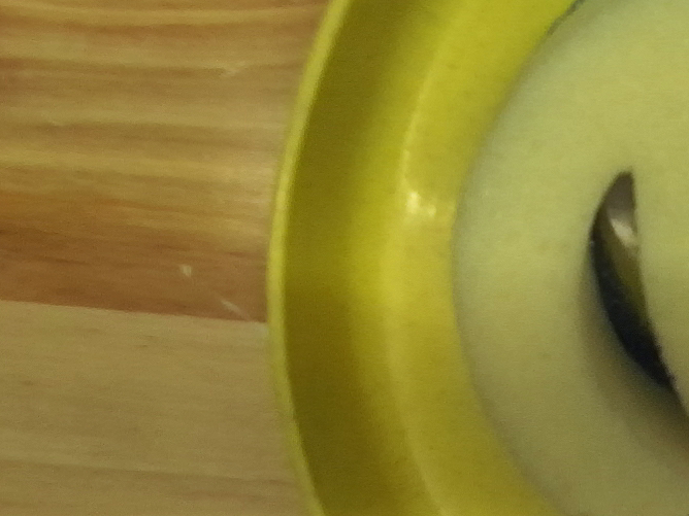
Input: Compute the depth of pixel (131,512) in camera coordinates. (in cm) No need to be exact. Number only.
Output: 24
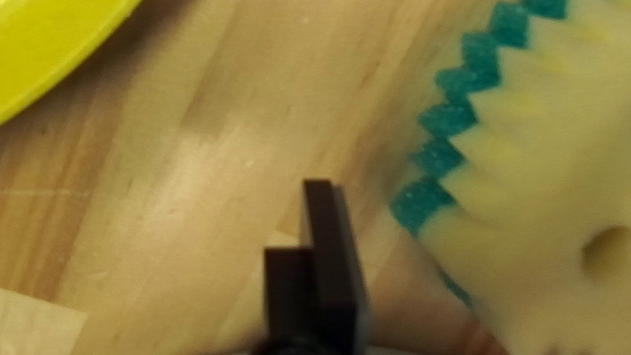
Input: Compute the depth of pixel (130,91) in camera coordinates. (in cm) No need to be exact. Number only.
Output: 18
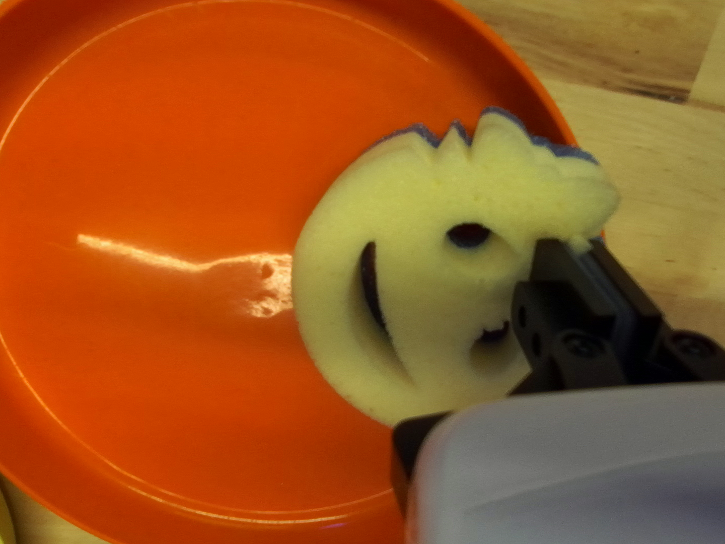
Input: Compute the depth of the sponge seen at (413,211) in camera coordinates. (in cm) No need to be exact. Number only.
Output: 15
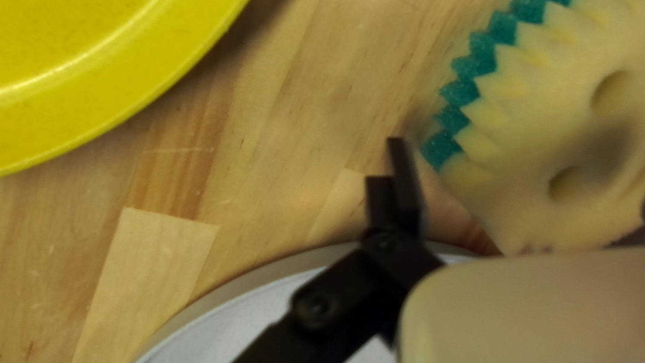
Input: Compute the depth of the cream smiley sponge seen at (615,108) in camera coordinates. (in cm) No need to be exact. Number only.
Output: 15
